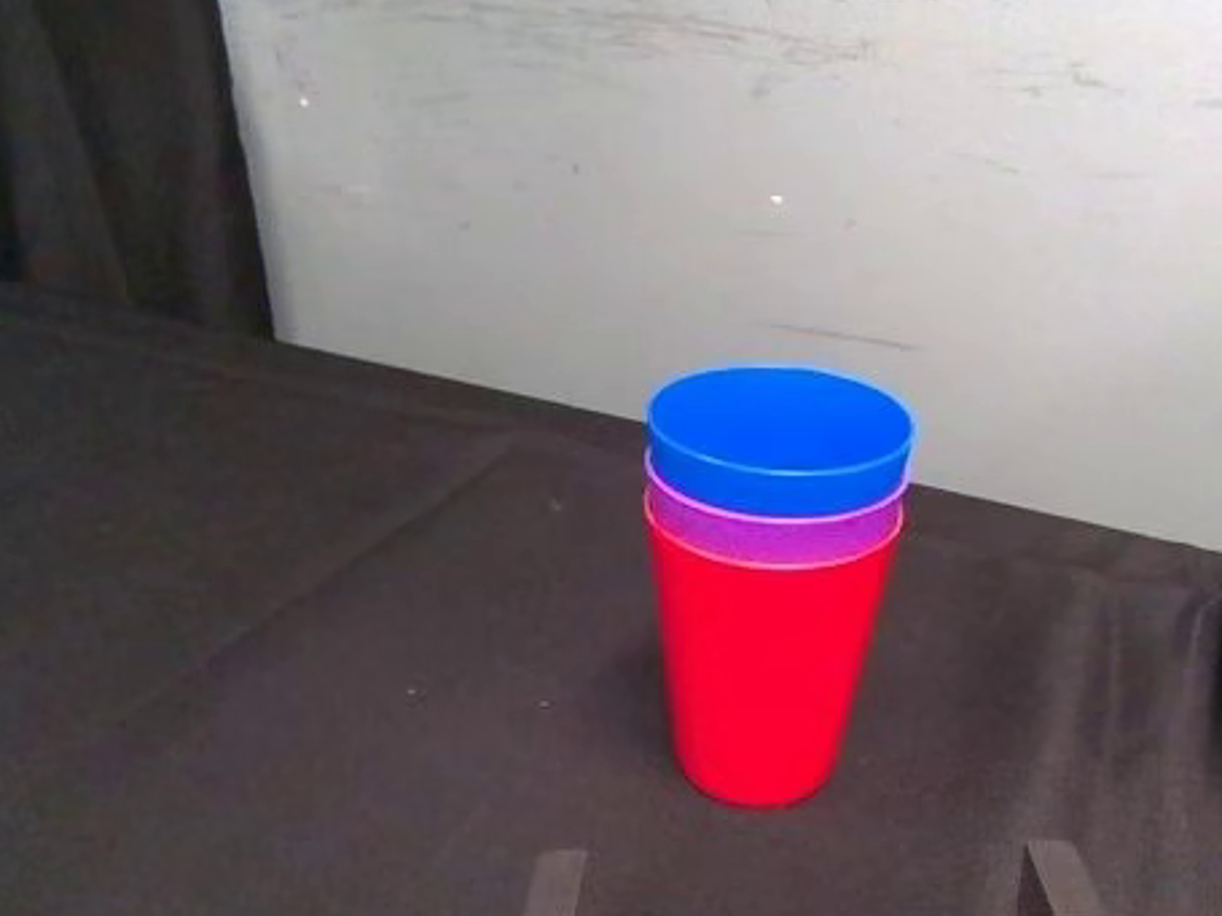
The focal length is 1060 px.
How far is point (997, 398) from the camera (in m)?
0.724
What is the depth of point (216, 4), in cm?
78.7
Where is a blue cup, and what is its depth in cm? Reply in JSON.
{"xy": [747, 439], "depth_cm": 28.2}
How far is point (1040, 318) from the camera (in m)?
0.689
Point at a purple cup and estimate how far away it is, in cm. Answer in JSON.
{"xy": [772, 541], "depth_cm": 23.3}
